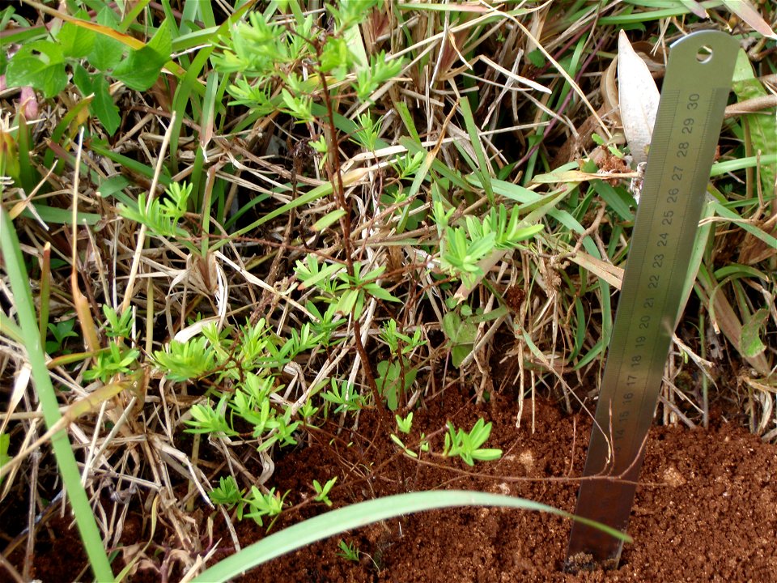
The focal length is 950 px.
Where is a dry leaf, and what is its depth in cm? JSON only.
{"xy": [635, 99], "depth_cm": 48.2}
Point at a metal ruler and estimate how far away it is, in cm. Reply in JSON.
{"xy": [650, 286], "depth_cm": 42.9}
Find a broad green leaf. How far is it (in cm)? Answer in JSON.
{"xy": [146, 61], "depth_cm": 45.7}
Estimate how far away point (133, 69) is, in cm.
45.8
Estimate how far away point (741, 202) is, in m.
0.502
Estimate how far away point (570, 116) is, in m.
0.531
